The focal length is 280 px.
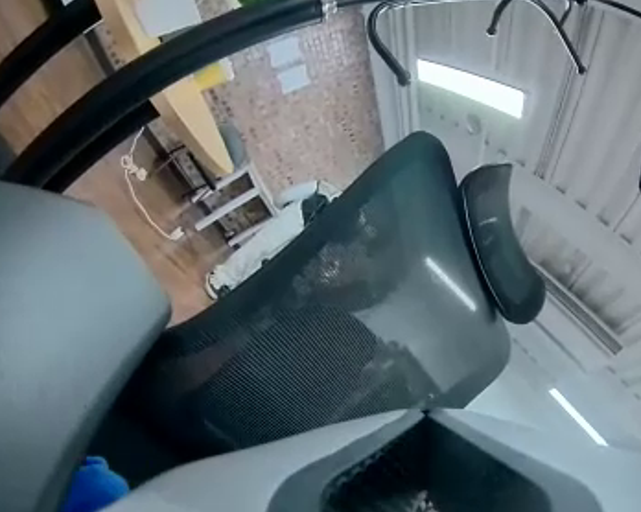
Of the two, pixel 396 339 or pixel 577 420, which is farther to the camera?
pixel 577 420

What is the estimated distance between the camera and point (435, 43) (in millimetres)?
2059

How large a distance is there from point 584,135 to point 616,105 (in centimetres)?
33.2

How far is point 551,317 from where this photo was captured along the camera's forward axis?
2049 mm

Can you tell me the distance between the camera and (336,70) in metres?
2.51

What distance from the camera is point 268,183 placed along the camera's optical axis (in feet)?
9.86

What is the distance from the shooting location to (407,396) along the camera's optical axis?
379 mm

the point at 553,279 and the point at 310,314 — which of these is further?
the point at 553,279

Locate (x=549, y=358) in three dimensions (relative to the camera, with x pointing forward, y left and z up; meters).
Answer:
(2.380, -2.602, -1.246)

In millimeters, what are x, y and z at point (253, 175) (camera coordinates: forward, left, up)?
(2702, 653, 749)

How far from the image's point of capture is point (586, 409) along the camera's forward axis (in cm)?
197.4

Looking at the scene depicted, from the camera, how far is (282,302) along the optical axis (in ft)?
0.98

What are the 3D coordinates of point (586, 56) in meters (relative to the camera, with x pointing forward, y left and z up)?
(0.978, -1.515, 1.324)

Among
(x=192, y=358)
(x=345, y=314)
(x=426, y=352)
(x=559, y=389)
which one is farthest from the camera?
(x=559, y=389)

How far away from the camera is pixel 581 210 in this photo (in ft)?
5.09

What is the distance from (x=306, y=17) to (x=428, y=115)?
9.805 ft

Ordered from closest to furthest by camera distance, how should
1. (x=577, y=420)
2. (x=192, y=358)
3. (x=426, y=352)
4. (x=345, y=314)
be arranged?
(x=192, y=358) → (x=345, y=314) → (x=426, y=352) → (x=577, y=420)

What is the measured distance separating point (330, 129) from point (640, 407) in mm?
4591

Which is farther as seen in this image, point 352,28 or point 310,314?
point 352,28

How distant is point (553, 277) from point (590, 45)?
2174 millimetres

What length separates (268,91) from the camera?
96.45 inches

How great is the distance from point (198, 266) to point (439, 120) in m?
2.63

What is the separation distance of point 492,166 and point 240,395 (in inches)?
17.81
